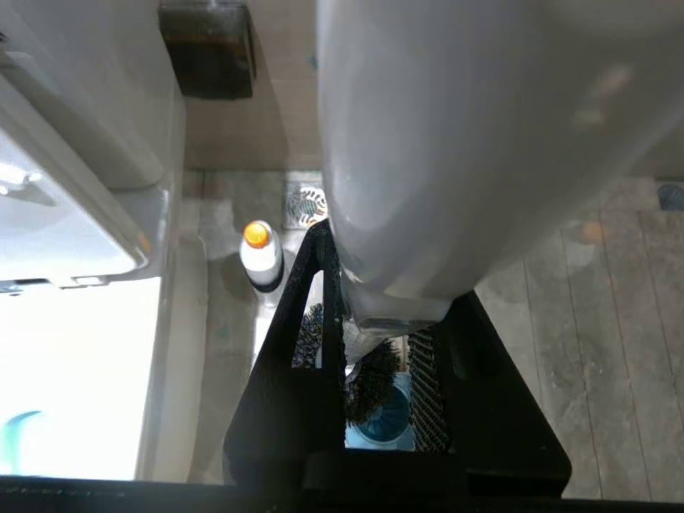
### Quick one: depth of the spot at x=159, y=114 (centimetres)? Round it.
43 centimetres

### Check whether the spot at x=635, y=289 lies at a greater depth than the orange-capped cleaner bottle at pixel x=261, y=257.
yes

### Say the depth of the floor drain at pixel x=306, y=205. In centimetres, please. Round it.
92 centimetres

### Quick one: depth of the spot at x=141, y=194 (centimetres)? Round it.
43 centimetres

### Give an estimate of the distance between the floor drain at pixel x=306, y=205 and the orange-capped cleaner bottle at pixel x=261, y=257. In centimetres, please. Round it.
31 centimetres

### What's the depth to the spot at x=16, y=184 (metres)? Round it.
0.27 metres

